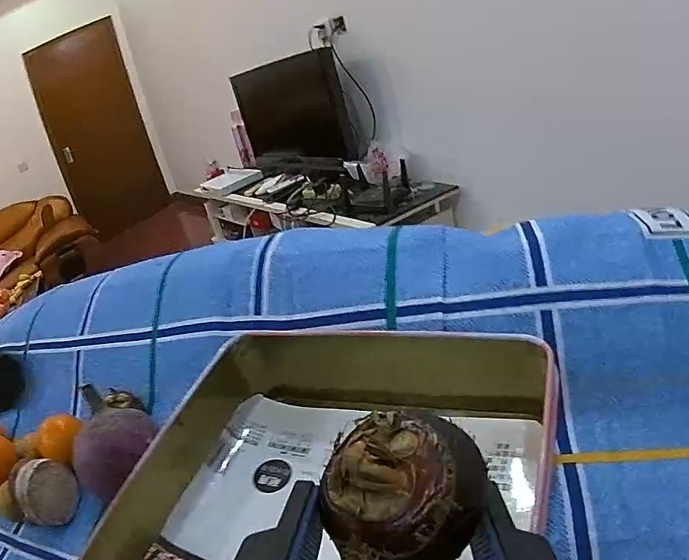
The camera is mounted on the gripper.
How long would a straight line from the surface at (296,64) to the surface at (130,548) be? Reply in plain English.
The segment joining the surface at (296,64) and the surface at (130,548) has a length of 177.1 cm.
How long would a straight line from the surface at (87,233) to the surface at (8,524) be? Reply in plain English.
The segment joining the surface at (87,233) and the surface at (8,524) has a length of 327.9 cm.
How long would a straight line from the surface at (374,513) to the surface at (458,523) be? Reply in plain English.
The segment joining the surface at (374,513) and the surface at (458,523) has a length of 1.9 cm.
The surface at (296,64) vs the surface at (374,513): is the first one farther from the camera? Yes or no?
yes
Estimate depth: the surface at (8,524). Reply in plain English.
Looking through the camera, the surface at (8,524) is about 21.4 cm away.
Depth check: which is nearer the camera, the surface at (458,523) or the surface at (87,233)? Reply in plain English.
Checking the surface at (458,523) against the surface at (87,233), the one with less depth is the surface at (458,523).
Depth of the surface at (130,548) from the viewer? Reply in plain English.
The estimated depth of the surface at (130,548) from the camera is 15.7 cm.
